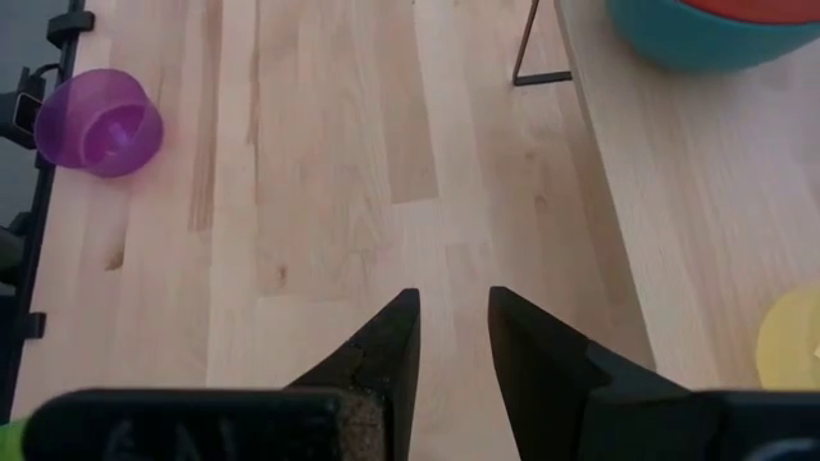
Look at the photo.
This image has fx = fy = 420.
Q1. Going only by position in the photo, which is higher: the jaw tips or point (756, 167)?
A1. point (756, 167)

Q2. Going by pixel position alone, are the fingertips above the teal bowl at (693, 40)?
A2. no

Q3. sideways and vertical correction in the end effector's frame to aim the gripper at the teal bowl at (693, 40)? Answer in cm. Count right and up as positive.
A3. (14, 8)

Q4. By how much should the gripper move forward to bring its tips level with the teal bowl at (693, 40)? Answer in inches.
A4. 6

